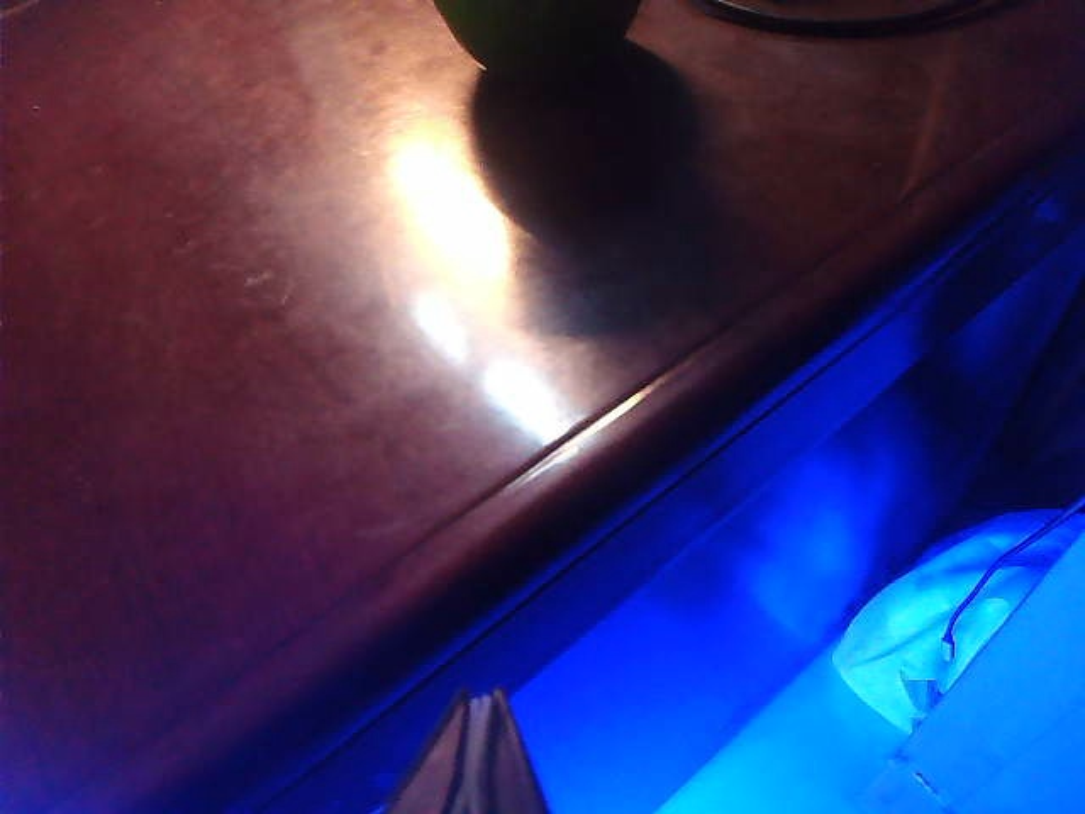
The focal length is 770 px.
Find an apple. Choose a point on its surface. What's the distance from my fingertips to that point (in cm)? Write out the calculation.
Where the fingertips would meet: at (480, 704), depth: about 9.6 cm
Apple: at (529, 38), depth: about 26.1 cm
Forward = object depth - fingertip depth = 26.1 - 9.6 = 16.5 cm
Right of the fingertips: about 0.1 cm
Down from the fingertips: about -16.0 cm
Total distance = sqrt(forward^2 + right^2 + down^2) = sqrt(16.5^2 + 0.1^2 + (-16.0)^2) = 23.0 cm
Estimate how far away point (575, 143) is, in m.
0.261
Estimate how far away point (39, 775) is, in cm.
14.4
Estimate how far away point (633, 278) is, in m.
0.213
